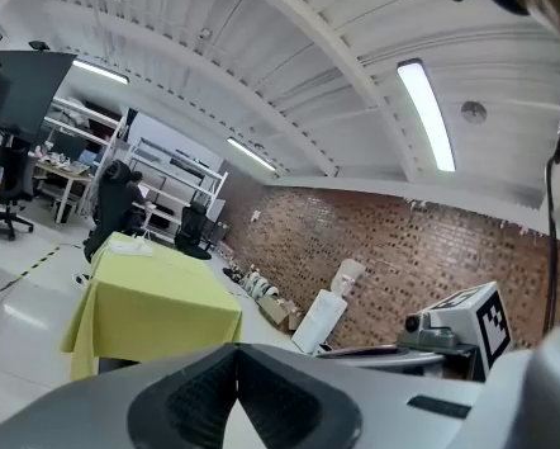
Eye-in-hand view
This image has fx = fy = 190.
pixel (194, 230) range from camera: 2861 mm
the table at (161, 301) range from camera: 526 mm
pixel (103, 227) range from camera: 959 mm
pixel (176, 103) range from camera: 3239 mm
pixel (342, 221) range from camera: 3158 mm
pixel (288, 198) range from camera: 4442 mm
